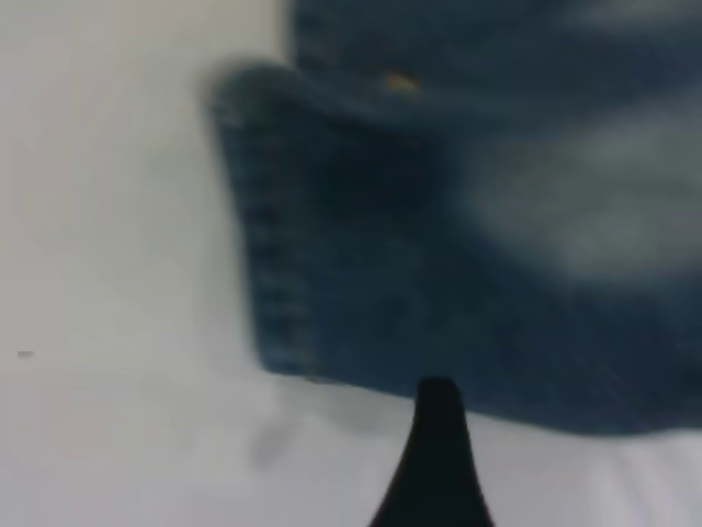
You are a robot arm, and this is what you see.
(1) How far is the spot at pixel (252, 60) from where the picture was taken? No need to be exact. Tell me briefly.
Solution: About 36 cm.
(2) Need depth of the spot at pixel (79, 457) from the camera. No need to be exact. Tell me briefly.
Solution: About 36 cm.
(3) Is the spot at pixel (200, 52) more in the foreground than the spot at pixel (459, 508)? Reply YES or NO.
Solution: NO
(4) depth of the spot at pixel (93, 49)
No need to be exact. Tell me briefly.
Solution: Roughly 38 cm from the viewpoint.
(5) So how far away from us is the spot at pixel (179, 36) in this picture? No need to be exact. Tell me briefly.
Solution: About 37 cm from the camera.
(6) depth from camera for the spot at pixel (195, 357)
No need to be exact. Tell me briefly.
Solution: Somewhere near 36 cm.
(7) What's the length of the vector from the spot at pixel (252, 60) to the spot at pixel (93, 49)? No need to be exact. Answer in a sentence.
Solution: It comes to 10 cm.
